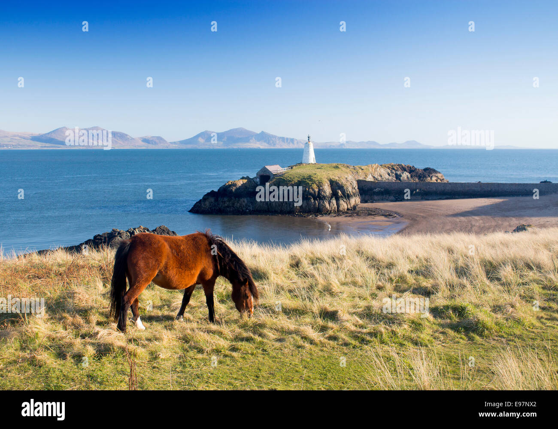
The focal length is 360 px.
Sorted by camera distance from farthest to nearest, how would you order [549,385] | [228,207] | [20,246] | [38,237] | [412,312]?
[228,207] → [38,237] → [20,246] → [412,312] → [549,385]

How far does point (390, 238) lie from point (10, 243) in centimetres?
3196

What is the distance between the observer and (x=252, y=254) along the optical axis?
12.6 m

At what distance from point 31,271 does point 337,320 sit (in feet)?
25.7

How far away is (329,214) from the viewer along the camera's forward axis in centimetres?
4684

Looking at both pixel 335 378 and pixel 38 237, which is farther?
pixel 38 237

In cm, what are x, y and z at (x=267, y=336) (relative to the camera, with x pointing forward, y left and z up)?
(636, 20, -216)

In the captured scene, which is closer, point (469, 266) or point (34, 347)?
point (34, 347)

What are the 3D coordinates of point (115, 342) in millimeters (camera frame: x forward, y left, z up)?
(5699, 2596, -2036)

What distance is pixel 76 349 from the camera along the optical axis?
18.5 ft

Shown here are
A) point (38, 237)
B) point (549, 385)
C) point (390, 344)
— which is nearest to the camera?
point (549, 385)

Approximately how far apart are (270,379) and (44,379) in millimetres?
3112

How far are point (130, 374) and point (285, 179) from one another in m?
47.7

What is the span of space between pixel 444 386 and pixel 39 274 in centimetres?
947

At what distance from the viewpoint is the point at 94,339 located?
5.99m

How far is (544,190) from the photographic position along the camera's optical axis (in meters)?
50.9

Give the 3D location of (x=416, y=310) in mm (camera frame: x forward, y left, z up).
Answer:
(7629, -2918, -2041)

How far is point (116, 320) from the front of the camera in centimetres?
637

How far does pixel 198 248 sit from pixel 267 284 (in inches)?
122

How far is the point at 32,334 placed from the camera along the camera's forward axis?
6.00m

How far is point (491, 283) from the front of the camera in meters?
9.01

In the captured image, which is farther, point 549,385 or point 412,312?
point 412,312
